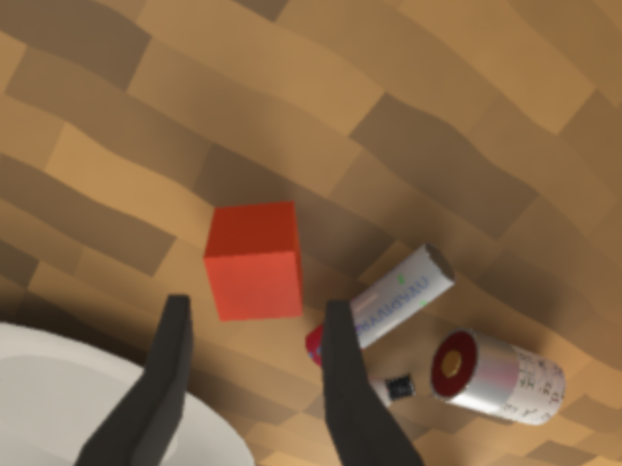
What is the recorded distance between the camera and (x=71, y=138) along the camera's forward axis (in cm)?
15.7

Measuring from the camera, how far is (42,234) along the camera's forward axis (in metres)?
0.18

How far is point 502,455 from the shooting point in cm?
29.6

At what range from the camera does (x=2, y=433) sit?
0.27m

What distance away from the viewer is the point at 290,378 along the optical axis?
23.5 centimetres

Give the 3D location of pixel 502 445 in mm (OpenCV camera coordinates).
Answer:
(125, 135, 287)

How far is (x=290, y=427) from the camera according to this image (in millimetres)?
262

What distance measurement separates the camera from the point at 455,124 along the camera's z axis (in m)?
0.16

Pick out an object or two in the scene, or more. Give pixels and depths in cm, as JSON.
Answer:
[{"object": "cube", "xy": [254, 262], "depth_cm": 15.4}, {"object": "battery", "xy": [394, 297], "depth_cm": 18.2}, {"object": "plate", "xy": [54, 409], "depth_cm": 25.0}]

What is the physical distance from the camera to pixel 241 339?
0.712 feet

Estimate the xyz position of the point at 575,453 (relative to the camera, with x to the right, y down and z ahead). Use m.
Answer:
(0.194, 0.158, 0.307)
